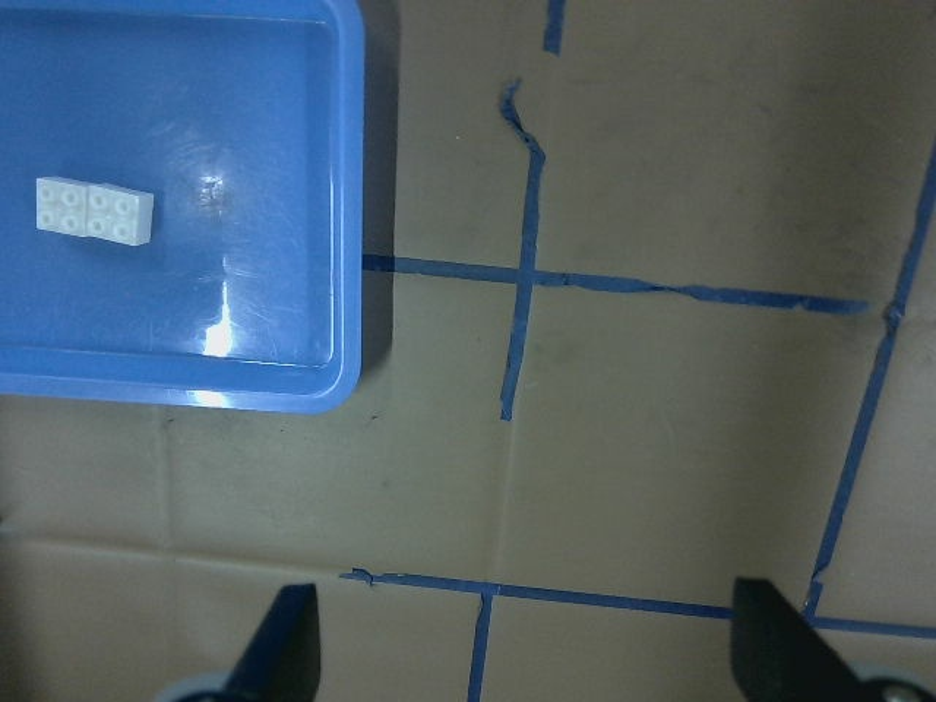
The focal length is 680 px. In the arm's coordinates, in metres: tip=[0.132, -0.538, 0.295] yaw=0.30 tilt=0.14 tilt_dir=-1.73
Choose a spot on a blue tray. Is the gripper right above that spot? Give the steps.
Blue tray: at (215, 106)
Where the gripper would land: (516, 333)
Offset right in the picture ≈ -0.185 m
Offset up in the picture ≈ 0.146 m
Picture right, in the arm's axes = (cos(yaw), sin(yaw)) = (cos(0.30), sin(0.30)) = (0.955, 0.296)
Picture up, in the arm's axes = (-sin(yaw), cos(yaw)) = (-0.296, 0.955)
Move = offset right · picture right + offset up · picture up = -0.185 · (0.955, 0.296) + 0.146 · (-0.296, 0.955) = (-0.220, 0.085) m
Target = tip + move = (0.132, -0.538) + (-0.220, 0.085) = (-0.088, -0.453) m
Length of the move = √((-0.220)² + 0.085²) = 0.236 m
Lined up (within 0.02 m)? 0.236 ≥ 0.02, so no
